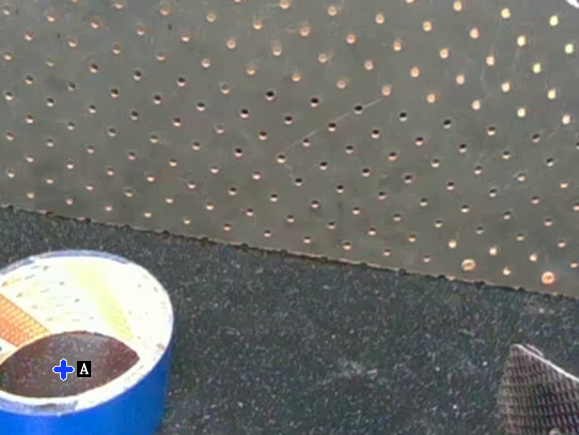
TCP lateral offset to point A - Left 85 millimeters.
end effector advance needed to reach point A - 128 millimeters.
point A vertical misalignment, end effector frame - Down 139 millimeters.
